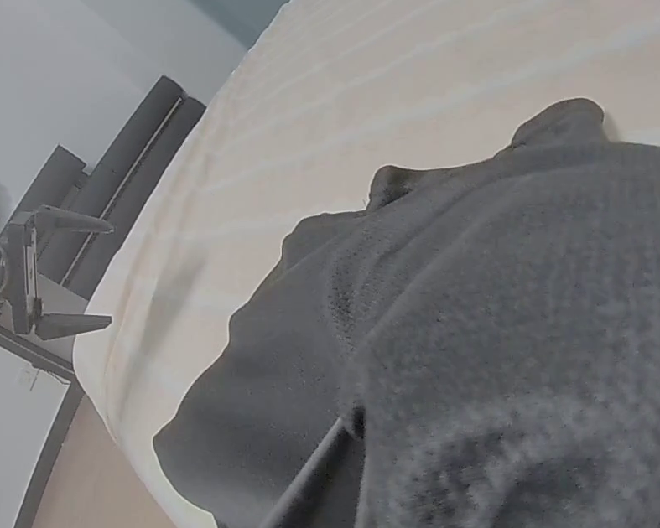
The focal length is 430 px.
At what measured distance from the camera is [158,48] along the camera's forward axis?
211.7 cm

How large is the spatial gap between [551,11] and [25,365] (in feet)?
8.735

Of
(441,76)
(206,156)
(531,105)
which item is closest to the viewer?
(531,105)

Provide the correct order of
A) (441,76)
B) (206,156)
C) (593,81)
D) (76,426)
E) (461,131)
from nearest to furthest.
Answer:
(593,81) → (461,131) → (441,76) → (206,156) → (76,426)

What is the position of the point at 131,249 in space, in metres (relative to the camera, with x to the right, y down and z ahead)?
(-0.355, -0.016, 0.762)

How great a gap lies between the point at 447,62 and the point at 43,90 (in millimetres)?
2321

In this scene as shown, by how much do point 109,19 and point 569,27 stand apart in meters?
2.448

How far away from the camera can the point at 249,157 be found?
515mm

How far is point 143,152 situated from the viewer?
7.036 feet

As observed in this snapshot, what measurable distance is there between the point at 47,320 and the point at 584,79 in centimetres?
48.1

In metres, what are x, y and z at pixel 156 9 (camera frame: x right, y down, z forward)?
(-1.003, -1.332, 2.070)

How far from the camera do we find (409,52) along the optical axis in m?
0.340

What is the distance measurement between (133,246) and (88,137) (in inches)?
65.62

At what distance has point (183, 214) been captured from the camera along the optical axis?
615mm

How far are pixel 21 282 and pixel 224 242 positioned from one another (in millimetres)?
197

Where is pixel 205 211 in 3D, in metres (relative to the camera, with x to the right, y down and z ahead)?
(-0.158, -0.062, 0.544)

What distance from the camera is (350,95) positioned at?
0.388 m

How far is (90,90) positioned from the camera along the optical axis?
2011mm

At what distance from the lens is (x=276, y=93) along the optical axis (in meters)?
0.581

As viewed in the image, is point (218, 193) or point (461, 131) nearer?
point (461, 131)

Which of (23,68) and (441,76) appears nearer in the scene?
(441,76)

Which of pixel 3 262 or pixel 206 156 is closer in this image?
pixel 3 262

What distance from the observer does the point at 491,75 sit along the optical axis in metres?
0.241
